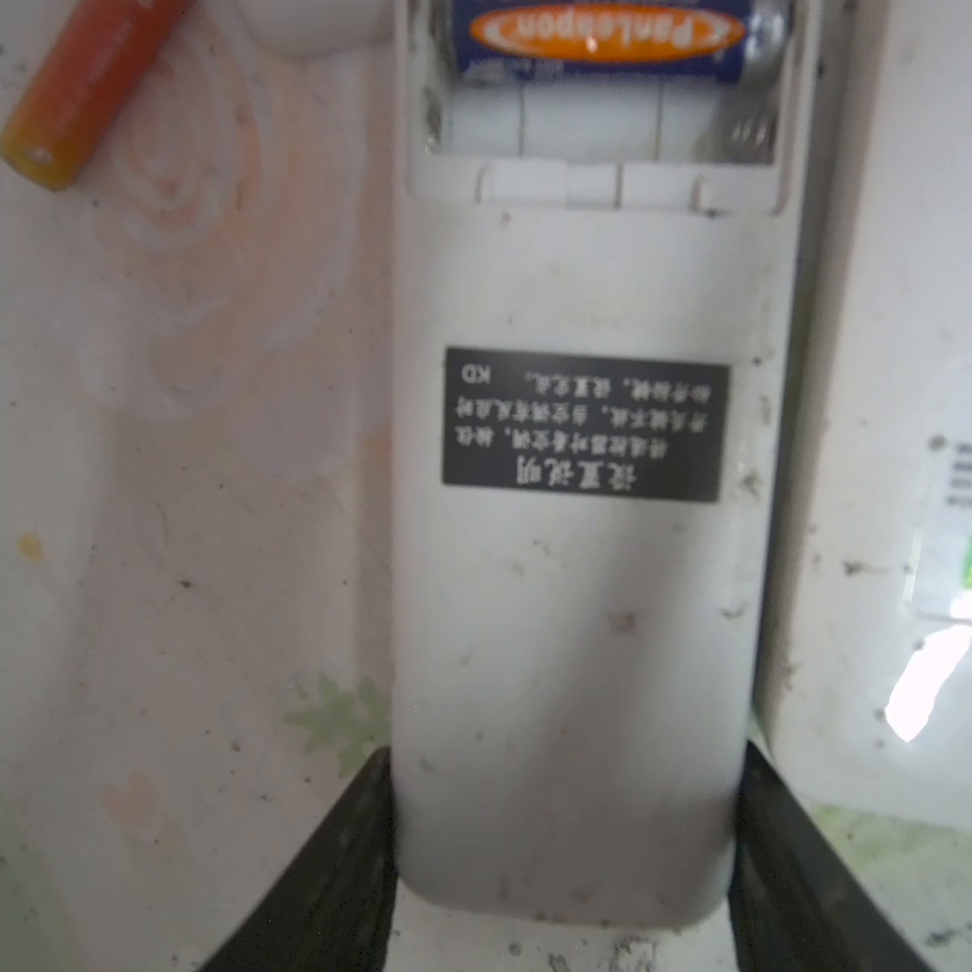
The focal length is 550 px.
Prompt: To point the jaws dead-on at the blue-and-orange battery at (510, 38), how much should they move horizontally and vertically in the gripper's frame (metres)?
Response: left: 0.006 metres / up: 0.102 metres

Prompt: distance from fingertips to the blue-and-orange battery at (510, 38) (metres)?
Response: roughly 0.105 metres

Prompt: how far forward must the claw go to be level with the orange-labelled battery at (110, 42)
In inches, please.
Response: roughly 2.0 inches

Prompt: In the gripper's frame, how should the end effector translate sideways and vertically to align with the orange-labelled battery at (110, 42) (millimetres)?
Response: left: 74 millimetres / up: 106 millimetres

